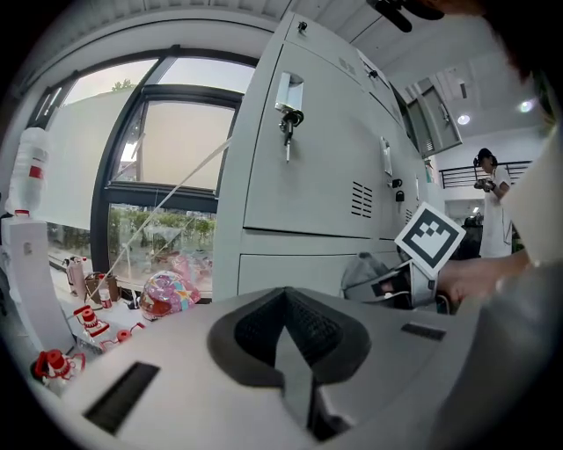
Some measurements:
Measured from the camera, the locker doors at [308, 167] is 17.7 centimetres away.
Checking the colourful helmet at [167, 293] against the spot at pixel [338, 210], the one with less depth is the spot at pixel [338, 210].
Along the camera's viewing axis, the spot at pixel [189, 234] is 81.6 centimetres out.
